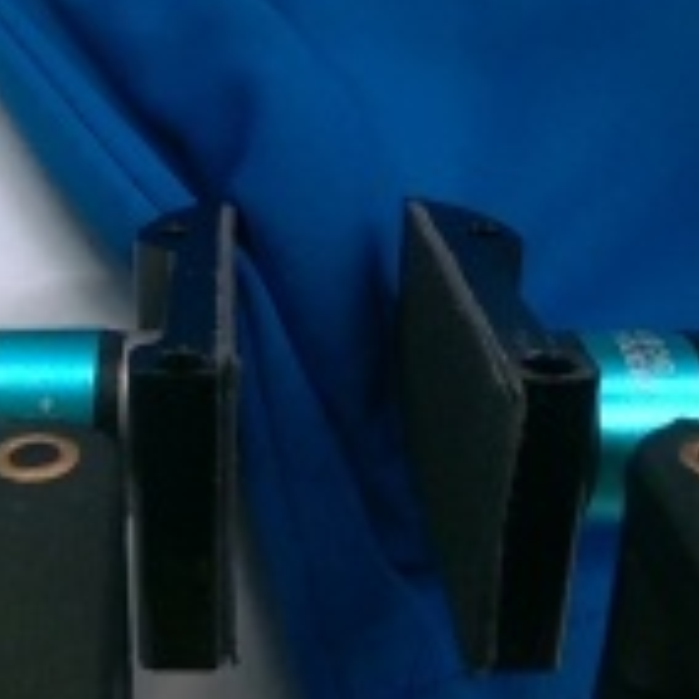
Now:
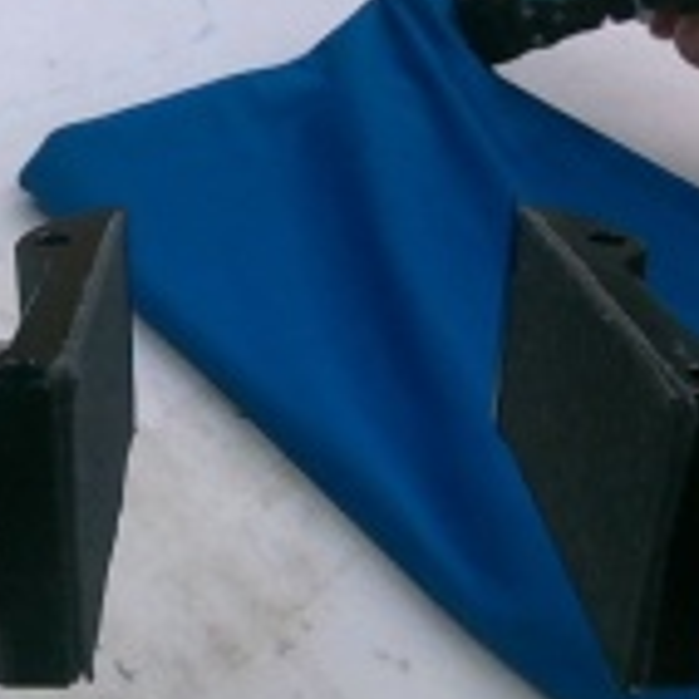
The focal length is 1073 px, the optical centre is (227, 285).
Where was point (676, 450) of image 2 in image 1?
on the gripper
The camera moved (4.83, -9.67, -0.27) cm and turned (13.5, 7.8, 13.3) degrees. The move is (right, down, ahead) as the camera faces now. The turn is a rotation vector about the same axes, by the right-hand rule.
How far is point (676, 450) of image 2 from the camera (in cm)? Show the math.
In image 1: it moves with the camera, so can't triangulate
Depth by eye ≈ 7.7 cm
